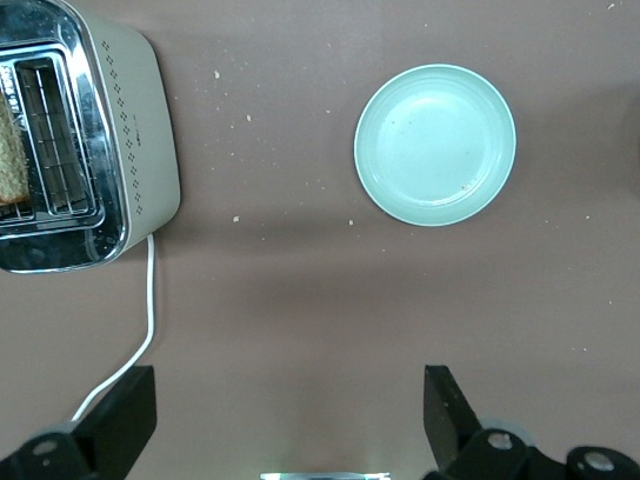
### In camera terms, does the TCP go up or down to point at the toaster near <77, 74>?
up

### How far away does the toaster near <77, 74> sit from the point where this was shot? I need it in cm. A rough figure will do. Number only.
39

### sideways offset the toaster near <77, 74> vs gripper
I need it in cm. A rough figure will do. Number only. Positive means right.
-20

